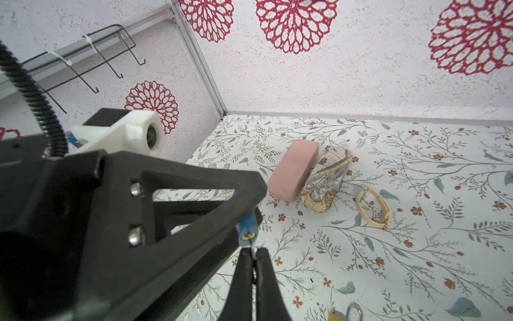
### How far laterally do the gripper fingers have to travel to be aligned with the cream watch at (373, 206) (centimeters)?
Around 22.6 cm right.

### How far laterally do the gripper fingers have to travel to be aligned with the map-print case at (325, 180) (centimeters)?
Around 14.5 cm right.

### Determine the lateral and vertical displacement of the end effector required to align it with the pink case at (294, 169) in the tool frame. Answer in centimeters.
The gripper should go 9.5 cm right and 12.4 cm down.

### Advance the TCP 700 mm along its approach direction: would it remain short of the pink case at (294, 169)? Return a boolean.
False

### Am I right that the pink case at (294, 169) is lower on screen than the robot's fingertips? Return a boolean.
False.

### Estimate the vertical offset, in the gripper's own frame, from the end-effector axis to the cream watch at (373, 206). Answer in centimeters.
Move the gripper 14.4 cm down.

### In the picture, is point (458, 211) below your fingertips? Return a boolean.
False.

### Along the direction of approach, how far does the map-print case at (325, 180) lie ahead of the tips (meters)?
0.240 m along the approach axis.

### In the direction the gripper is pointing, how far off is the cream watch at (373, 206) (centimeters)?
Approximately 19.7 cm.

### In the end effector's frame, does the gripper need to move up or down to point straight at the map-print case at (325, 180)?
You'd move down.

